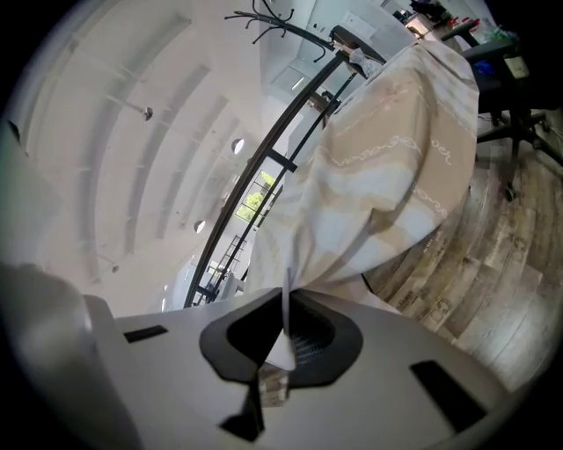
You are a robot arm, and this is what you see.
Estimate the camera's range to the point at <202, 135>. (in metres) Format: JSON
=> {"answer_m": 3.389}
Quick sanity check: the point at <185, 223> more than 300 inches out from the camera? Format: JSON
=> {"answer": false}
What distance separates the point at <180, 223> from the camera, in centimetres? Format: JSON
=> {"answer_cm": 455.9}
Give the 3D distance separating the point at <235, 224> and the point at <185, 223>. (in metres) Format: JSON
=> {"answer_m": 2.590}
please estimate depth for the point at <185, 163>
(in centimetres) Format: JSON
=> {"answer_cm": 343.7}
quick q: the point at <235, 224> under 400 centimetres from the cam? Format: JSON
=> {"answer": false}
